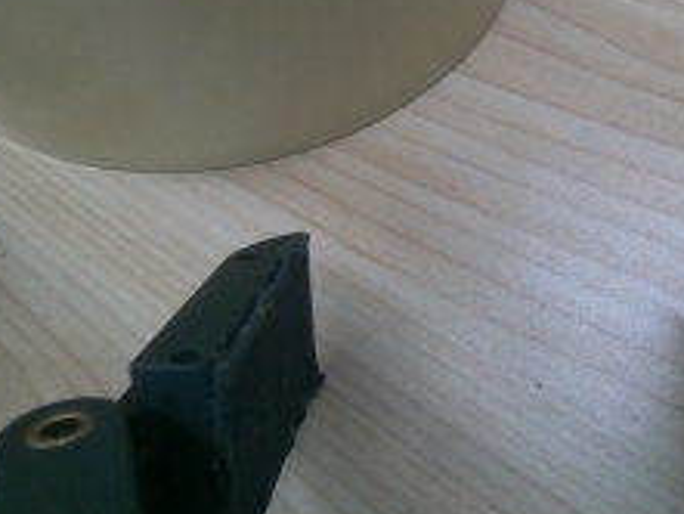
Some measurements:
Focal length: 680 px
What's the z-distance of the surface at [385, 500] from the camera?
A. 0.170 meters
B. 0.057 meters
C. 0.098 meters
C
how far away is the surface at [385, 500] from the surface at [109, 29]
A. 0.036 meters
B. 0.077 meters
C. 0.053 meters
B
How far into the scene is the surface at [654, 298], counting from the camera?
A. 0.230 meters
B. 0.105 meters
B
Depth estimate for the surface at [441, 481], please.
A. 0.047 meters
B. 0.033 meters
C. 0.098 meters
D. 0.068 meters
C
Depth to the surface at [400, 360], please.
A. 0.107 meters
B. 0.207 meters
A
